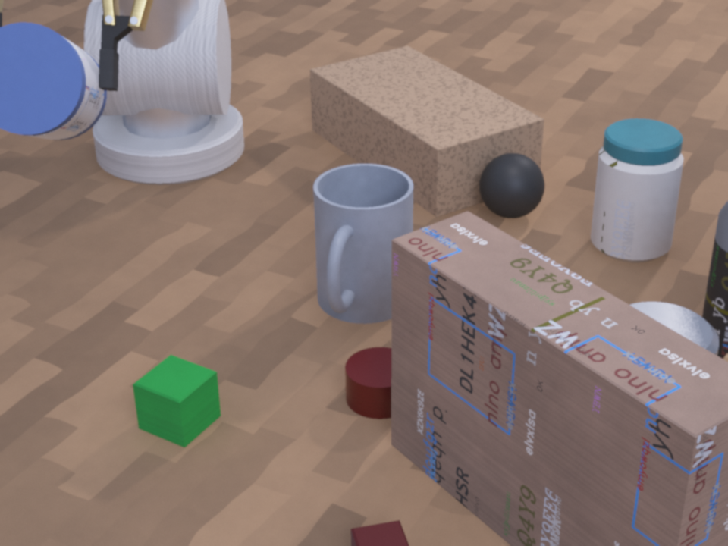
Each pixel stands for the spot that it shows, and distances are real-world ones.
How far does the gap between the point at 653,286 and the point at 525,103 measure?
0.371 m

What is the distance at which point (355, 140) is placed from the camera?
1148mm

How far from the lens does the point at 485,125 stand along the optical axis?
1067 millimetres

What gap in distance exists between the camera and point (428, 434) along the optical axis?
0.750 meters

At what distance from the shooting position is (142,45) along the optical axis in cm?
107.2

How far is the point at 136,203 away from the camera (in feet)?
3.577

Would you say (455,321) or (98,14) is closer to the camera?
(455,321)

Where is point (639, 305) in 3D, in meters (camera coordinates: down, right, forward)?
(0.019, 0.163, 0.713)

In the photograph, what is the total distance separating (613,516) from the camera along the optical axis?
624 millimetres

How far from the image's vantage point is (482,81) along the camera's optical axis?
4.349ft

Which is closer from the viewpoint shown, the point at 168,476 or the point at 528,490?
the point at 528,490

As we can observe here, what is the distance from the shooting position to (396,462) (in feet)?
2.562

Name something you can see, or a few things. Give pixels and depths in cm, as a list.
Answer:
- ball (512, 185): 102.2 cm
- bottle (46, 84): 67.4 cm

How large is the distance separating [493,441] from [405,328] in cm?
8.9

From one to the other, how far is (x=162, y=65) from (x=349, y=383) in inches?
15.90

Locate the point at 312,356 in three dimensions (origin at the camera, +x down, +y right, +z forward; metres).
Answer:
(0.061, -0.038, 0.883)

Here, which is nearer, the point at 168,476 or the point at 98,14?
the point at 168,476

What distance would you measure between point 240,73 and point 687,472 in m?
0.898
